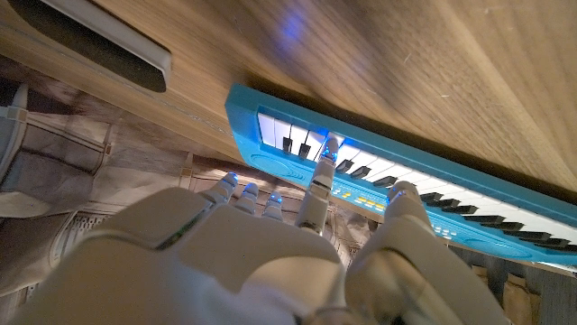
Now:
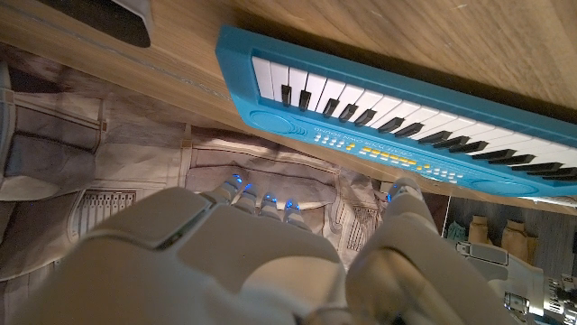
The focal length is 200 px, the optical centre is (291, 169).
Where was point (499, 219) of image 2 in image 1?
[499, 273]
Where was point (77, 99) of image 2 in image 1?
[87, 122]
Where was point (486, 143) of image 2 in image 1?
[476, 208]
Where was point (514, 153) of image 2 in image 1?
[503, 219]
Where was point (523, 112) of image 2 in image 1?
[508, 183]
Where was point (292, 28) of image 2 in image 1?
[296, 91]
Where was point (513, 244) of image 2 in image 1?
[515, 300]
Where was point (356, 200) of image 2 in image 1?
[352, 241]
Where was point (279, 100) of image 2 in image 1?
[280, 148]
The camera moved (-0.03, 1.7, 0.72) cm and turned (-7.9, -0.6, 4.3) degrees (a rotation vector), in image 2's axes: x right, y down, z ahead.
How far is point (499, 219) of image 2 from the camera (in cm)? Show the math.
In image 1: (499, 273)
Lens distortion: small, but non-square pixels can throw off triangulation
Depth ≈ 136.8 cm
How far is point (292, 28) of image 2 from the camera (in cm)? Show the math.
In image 1: (296, 91)
Lens distortion: small, but non-square pixels can throw off triangulation
Depth ≈ 16.5 cm
